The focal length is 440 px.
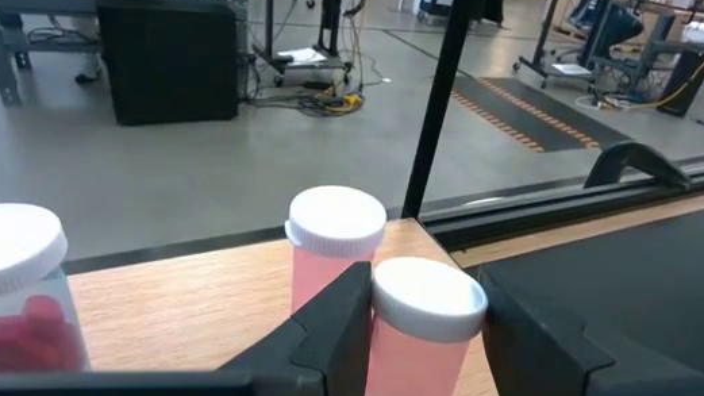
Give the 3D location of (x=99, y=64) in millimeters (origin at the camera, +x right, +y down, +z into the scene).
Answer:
(-1479, -786, 2693)

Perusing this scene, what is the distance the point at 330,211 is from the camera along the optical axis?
12.1cm

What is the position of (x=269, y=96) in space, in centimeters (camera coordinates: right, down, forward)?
(-50.2, -62.6, 276.4)

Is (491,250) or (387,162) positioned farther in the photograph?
(387,162)

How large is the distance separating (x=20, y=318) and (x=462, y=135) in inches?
105.47

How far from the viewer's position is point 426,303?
3.46 inches

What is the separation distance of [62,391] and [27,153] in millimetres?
2330

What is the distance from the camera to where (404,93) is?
3.121 metres

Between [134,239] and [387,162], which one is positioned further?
[387,162]

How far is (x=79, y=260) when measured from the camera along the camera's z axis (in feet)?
4.699

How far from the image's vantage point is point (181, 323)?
16.0 centimetres

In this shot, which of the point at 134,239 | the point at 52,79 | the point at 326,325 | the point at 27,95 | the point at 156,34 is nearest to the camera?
the point at 326,325

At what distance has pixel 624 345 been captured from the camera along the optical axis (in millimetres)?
62

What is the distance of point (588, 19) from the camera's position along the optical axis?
12.423ft

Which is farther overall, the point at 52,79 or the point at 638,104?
the point at 638,104

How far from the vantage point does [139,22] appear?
2016mm

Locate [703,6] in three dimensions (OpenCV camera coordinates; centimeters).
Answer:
(316.6, -173.3, 369.4)

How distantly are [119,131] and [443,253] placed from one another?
7.598 ft

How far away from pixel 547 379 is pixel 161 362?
12.4 centimetres

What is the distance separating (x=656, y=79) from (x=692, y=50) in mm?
425

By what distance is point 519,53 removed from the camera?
14.852ft

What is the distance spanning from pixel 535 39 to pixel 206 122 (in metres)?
4.013

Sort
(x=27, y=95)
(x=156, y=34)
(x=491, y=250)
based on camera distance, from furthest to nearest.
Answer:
(x=27, y=95) → (x=156, y=34) → (x=491, y=250)
